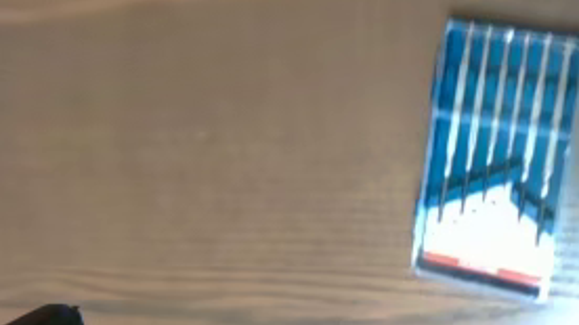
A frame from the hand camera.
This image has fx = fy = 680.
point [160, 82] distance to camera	16.8 in
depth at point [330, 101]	14.8 in
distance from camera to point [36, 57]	18.4 in
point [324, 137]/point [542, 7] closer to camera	Point [542, 7]
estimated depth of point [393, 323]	14.9 in
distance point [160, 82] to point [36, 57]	3.7 in
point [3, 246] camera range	19.9 in
